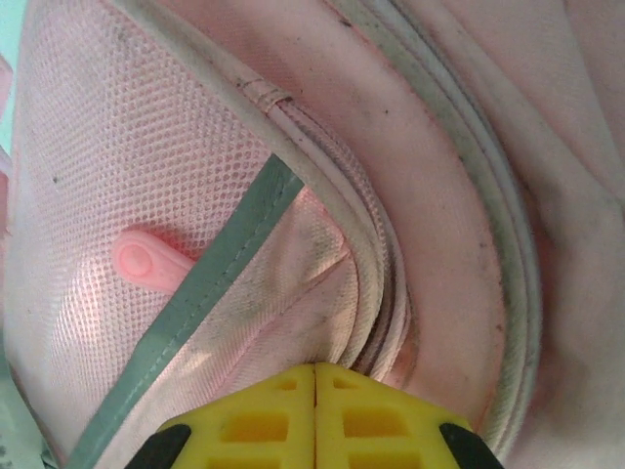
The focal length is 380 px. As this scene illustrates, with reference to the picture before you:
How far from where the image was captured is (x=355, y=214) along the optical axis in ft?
0.278

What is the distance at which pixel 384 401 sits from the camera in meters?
0.071

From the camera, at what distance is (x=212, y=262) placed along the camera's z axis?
91 millimetres

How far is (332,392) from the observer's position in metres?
0.075

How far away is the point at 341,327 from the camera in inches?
3.52

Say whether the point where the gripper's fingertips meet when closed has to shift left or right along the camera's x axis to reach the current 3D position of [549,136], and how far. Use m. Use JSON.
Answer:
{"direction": "right", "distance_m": 0.053}

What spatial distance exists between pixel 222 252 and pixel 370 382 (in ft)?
0.145

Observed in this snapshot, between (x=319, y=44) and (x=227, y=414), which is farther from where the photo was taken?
(x=319, y=44)

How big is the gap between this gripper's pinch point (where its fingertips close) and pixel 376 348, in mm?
17

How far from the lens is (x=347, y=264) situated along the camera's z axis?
8.6 centimetres

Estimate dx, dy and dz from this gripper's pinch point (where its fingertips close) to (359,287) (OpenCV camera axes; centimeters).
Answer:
(0.9, -2.3, -0.6)

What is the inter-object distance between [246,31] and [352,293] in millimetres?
69

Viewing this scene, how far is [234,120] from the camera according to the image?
0.085 m

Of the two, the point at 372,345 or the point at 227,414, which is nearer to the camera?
the point at 227,414

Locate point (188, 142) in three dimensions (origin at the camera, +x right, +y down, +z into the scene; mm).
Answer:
(-28, -21, 86)

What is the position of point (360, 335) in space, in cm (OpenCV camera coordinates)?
(1.1, 2.4, 9.2)

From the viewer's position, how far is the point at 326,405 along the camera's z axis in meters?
0.069

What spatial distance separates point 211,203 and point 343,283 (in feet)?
0.117

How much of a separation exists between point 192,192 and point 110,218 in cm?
2.3

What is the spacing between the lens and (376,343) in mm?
96

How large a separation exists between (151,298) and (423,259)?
0.071m

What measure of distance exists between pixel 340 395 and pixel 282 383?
13mm

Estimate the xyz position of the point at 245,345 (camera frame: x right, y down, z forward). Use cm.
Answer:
(-1.7, 2.8, 9.6)
